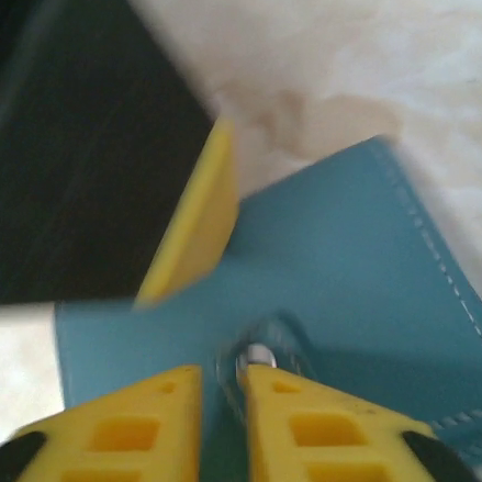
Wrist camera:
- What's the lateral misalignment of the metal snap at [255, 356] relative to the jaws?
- right by 0.8 centimeters
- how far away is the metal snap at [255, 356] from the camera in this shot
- 10.9 centimeters
